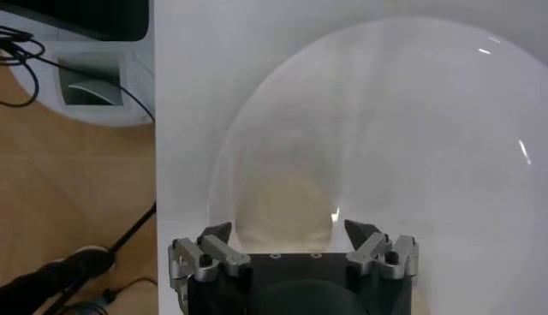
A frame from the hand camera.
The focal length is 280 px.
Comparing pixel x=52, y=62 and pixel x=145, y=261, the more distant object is pixel x=145, y=261.
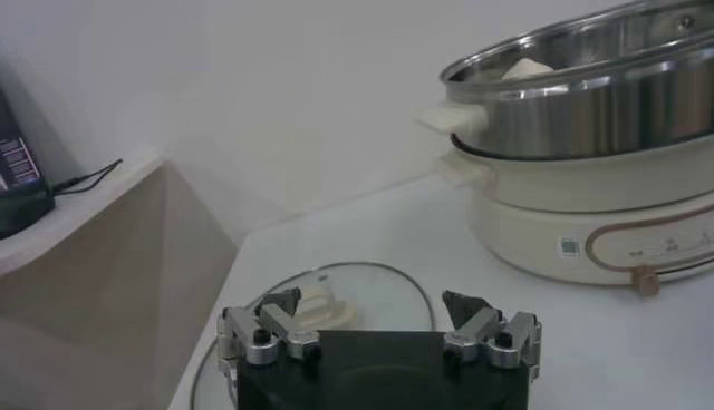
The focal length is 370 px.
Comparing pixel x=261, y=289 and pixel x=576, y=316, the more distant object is pixel x=261, y=289.
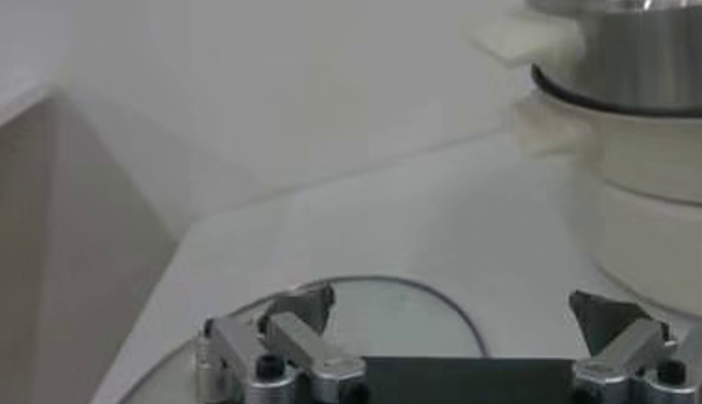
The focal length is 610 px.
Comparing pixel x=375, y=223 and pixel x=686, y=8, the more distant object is pixel x=375, y=223.
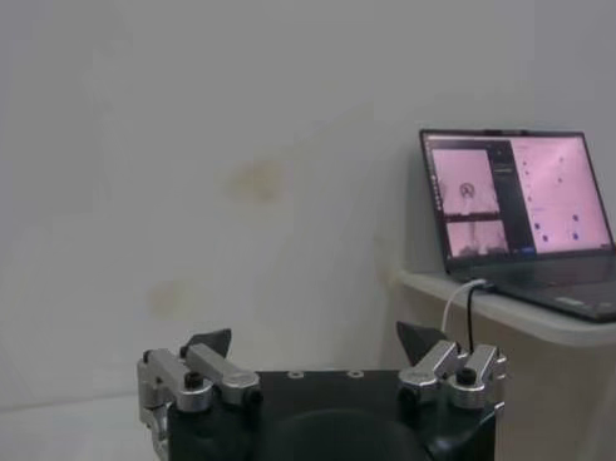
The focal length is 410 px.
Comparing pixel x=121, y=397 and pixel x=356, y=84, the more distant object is pixel x=356, y=84.
